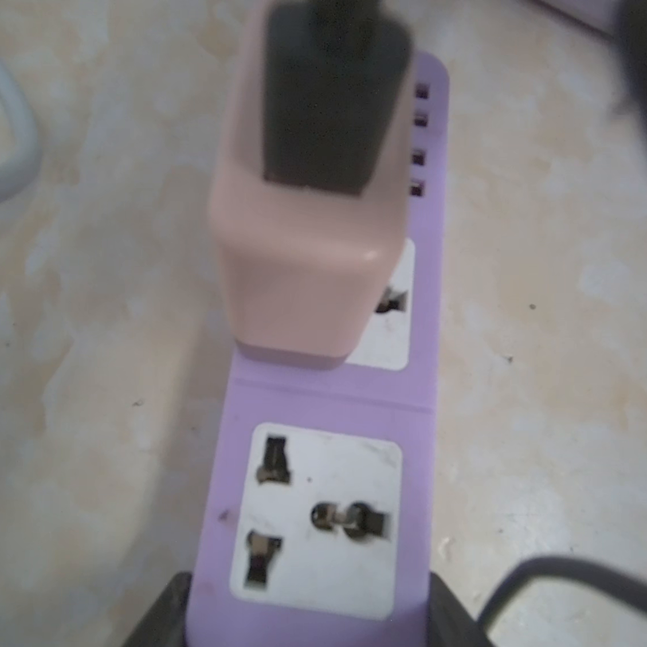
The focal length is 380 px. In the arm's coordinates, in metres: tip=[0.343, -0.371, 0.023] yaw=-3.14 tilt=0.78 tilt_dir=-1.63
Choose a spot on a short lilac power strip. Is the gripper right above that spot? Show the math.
Short lilac power strip: at (263, 643)
Where the gripper would land: (287, 569)
Offset right in the picture ≈ -0.006 m
Offset up in the picture ≈ -0.006 m
Picture right, in the arm's axes = (cos(yaw), sin(yaw)) = (cos(-3.14), sin(-3.14)) = (-1.000, -0.002)
Picture up, in the arm's axes = (-sin(yaw), cos(yaw)) = (0.002, -1.000)
Move = offset right × picture right + offset up × picture up = -0.006 × (-1.000, -0.002) + (-0.006) × (0.002, -1.000) = (0.006, 0.006) m
New position = tip + move = (0.343, -0.371) + (0.006, 0.006) = (0.349, -0.365) m
Distance to move = √(0.006² + 0.006²) = 0.008 m
Lined up (within 0.02 m)? 0.008 < 0.02, so yes
